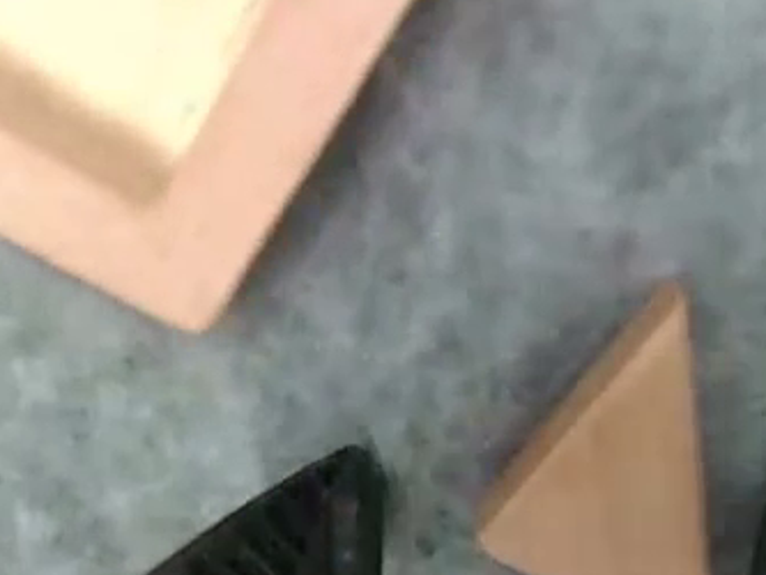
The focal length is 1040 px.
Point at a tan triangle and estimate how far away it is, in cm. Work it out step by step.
Location: (596, 511)
Edge pixels: (491, 493), (699, 472)
Size in pixels = √((699 − 491)² + (493 − 472)²) = 209 px
Actual size ≈ 2.4 cm
Distance from the camera = focal length × actual size / size in pixels = 1040 × 2.4 / 209 = 11.9 cm
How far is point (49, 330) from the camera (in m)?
0.118
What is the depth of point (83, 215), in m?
0.101
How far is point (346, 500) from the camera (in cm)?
11.4
